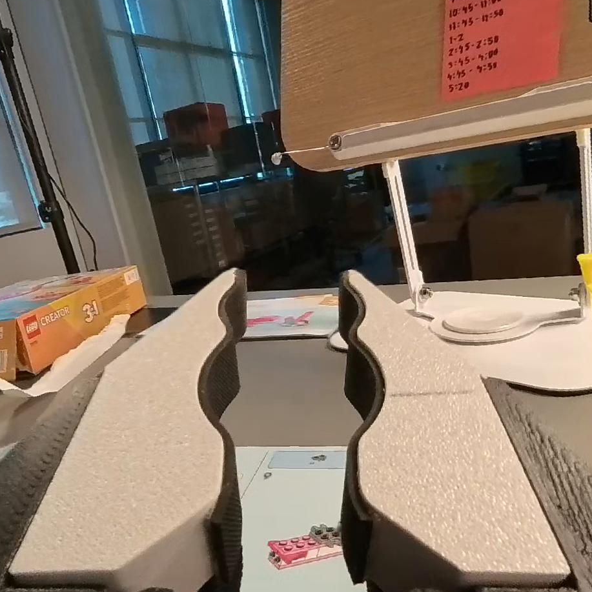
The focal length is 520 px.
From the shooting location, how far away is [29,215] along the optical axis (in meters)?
3.546

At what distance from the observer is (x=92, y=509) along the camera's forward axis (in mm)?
70

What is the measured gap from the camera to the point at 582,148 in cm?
34.8

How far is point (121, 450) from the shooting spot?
3.12 inches

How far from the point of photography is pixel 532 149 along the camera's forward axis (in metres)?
4.066

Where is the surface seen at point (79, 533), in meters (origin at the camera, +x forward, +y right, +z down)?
(0.067, -0.029, 0.031)

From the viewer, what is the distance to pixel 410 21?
1.309ft

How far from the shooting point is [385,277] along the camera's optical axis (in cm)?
349.4

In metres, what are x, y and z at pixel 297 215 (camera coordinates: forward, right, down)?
(4.543, 0.018, -0.685)

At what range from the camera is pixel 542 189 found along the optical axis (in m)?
3.519

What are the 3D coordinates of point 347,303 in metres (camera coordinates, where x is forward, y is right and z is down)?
(0.127, 0.012, 0.002)

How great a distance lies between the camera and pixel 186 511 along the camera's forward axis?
0.069 meters
